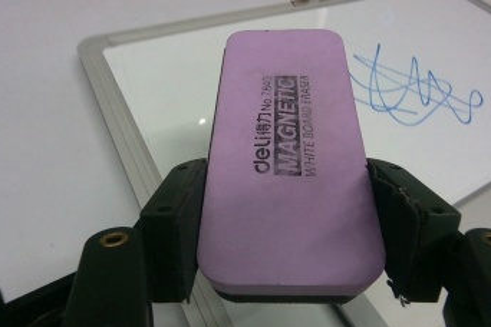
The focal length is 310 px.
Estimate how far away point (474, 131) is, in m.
0.24
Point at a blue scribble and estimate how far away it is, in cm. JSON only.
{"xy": [391, 85], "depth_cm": 26.1}
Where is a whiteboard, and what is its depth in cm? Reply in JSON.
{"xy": [455, 76], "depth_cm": 28.0}
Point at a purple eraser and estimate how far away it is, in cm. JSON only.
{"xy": [290, 240], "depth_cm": 8.0}
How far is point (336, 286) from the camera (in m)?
0.08
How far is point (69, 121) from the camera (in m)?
0.21
